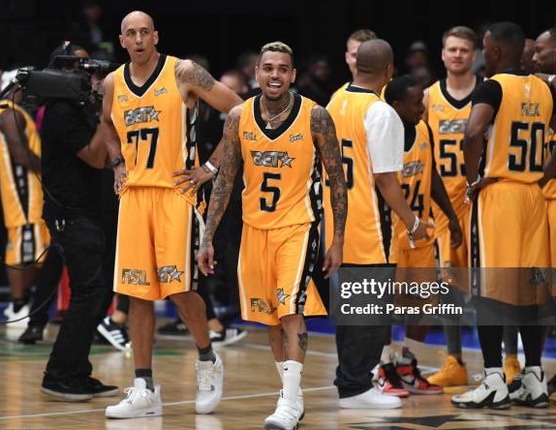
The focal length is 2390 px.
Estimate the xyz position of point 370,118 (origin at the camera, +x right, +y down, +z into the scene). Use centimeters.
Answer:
(55, -58, 1429)

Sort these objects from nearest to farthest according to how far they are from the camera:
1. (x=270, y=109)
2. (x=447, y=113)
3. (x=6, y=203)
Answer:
1. (x=270, y=109)
2. (x=447, y=113)
3. (x=6, y=203)

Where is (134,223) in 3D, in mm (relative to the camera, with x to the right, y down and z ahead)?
(-825, 47, 13713)

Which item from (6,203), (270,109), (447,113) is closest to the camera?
(270,109)

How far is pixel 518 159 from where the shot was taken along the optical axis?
14621 millimetres

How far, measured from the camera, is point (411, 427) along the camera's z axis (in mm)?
13162

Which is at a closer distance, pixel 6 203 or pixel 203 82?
pixel 203 82

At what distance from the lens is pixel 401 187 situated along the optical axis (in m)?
15.3

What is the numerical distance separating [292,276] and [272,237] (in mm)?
276

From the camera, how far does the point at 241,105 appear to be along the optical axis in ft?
43.3

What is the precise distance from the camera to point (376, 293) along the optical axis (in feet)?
47.5

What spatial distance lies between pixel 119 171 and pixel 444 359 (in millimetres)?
5299

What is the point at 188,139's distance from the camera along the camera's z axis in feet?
45.3

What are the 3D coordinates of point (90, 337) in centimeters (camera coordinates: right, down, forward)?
(-119, 78, 1523)

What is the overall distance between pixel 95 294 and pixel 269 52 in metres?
2.87

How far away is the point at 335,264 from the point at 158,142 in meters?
1.43

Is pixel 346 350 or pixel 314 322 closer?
pixel 346 350

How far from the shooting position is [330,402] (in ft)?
48.8

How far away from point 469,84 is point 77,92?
352 centimetres

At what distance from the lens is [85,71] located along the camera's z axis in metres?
15.0

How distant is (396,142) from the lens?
14.3 metres

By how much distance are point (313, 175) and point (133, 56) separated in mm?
1457

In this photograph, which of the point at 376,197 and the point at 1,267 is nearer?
the point at 376,197
